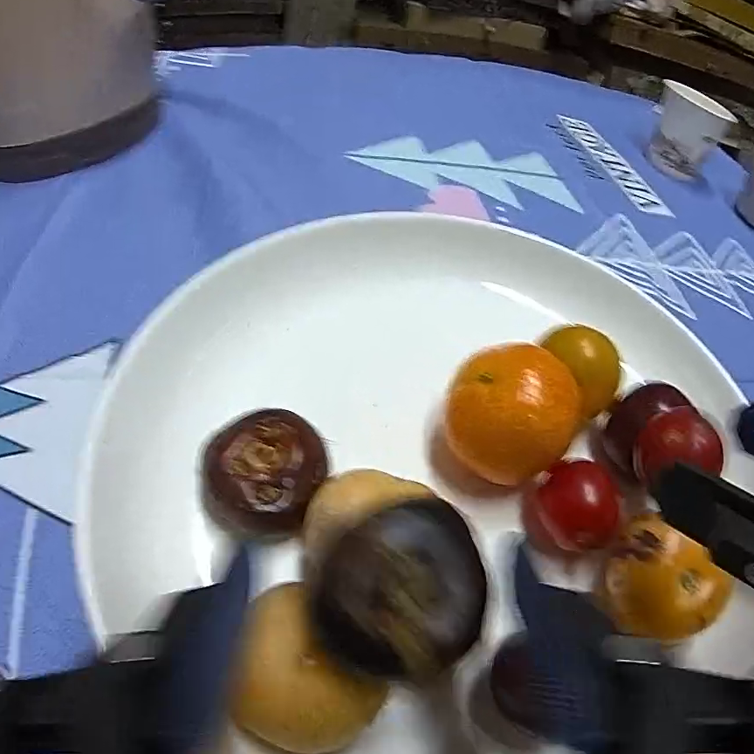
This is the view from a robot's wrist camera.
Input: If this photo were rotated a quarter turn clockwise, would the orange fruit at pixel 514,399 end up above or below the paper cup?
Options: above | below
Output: above
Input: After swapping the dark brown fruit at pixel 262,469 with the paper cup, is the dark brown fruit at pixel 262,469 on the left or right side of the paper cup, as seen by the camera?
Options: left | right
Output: right
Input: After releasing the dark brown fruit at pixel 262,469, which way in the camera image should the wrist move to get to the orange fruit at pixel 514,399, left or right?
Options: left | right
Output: right
